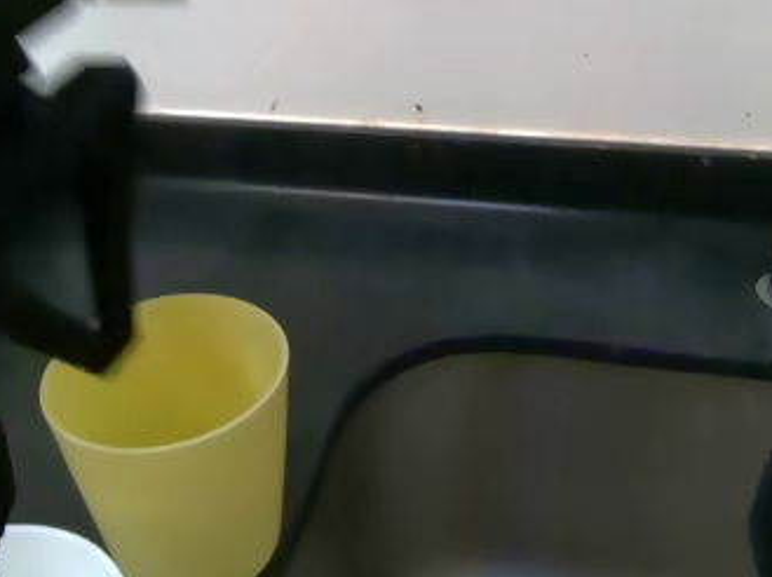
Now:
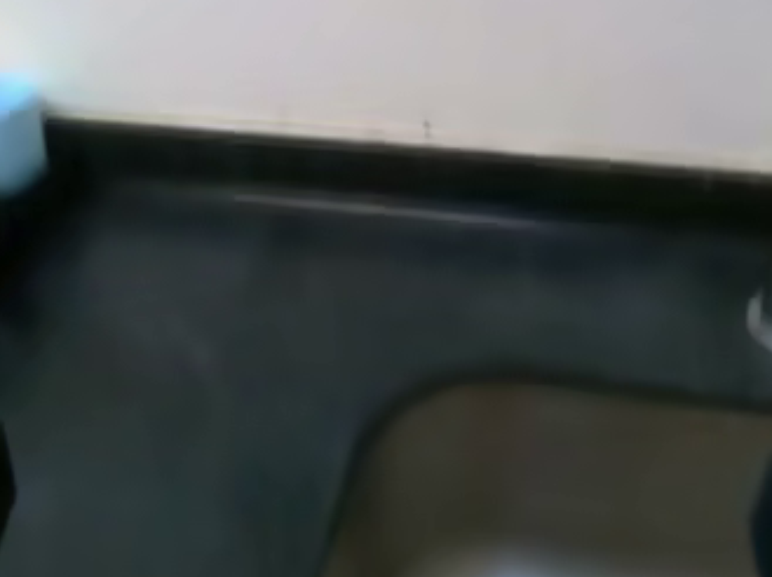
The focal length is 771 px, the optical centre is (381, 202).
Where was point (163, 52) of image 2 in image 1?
[152, 41]
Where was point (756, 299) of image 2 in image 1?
[764, 275]
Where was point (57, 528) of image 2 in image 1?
hidden
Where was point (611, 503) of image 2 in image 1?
[620, 462]
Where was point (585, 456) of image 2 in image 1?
[590, 417]
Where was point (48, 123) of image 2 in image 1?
hidden
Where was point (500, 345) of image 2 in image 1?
[497, 316]
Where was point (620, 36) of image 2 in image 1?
[614, 14]
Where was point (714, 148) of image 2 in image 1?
[712, 132]
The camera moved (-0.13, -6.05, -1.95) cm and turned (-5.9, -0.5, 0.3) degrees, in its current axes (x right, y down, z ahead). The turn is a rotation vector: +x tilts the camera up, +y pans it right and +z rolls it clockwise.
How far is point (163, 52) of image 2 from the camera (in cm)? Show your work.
Match in image 1: (152, 41)
Lens distortion: small
With the camera's turn undone = (152, 41) rotated by (5.9, 0.5, -0.3) degrees = (152, -42)
Shift in y = -42 − 52 = -94 px
Pixels from centre = -42 − 202 = -244 px
Depth = (focal length × move down − pixels from centre × move ahead) ÷ shift = (771 × (-6.05) − (-244) × (-1.95)) ÷ (-94) = (-4664.55 − 475.8) ÷ (-94) = -5140.35 ÷ (-94) = 54.7 cm
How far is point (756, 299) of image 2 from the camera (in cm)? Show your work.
Match in image 1: (764, 275)
Lens distortion: small
With the camera's turn undone = (764, 275) rotated by (5.9, 0.5, -0.3) degrees = (771, 194)
Shift in y = 194 − 299 = -105 px
Pixels from centre = 194 − 202 = -8 px
Depth = (focal length × move down − pixels from centre × move ahead) ÷ shift = (771 × (-6.05) − (-8) × (-1.95)) ÷ (-105) = (-4664.55 − 15.6) ÷ (-105) = -4680.15 ÷ (-105) = 44.6 cm
